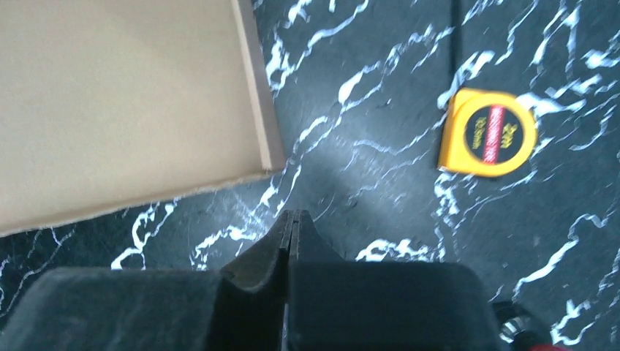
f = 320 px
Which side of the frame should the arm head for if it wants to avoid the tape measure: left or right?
left
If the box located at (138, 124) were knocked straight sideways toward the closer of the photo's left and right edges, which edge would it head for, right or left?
left
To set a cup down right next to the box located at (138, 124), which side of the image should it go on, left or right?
left
